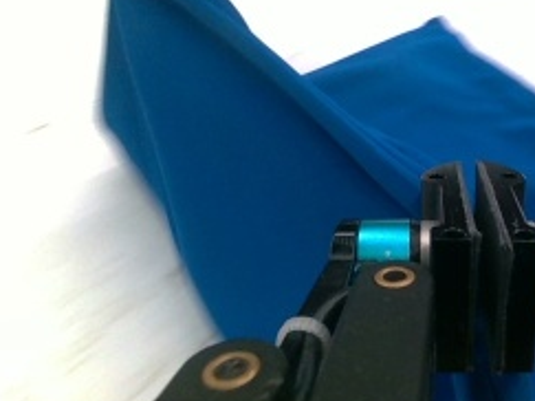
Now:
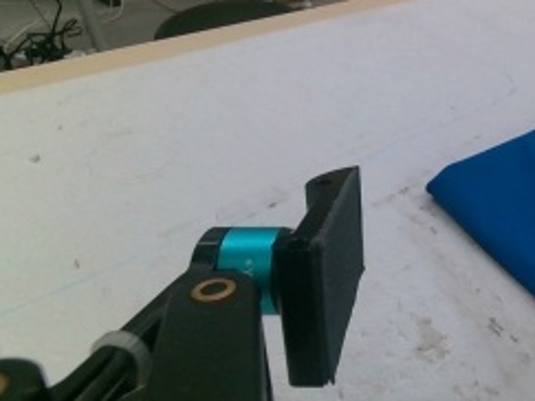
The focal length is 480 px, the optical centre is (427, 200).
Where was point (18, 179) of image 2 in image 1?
out of view
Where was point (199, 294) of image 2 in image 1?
on the gripper
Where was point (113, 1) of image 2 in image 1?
out of view
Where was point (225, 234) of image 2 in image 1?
on the gripper
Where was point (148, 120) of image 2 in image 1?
out of view
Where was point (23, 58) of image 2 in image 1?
out of view
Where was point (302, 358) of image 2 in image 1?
on the gripper
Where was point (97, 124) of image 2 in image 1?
out of view
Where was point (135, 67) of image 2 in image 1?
out of view
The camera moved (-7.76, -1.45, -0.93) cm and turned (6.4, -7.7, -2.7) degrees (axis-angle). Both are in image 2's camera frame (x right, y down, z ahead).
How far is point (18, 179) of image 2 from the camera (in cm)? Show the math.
Match in image 1: out of view, so can't triangulate
Estimated depth ≈ 26.9 cm
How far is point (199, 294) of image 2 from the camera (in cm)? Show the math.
Match in image 1: it moves with the camera, so can't triangulate
Estimated depth ≈ 6.8 cm
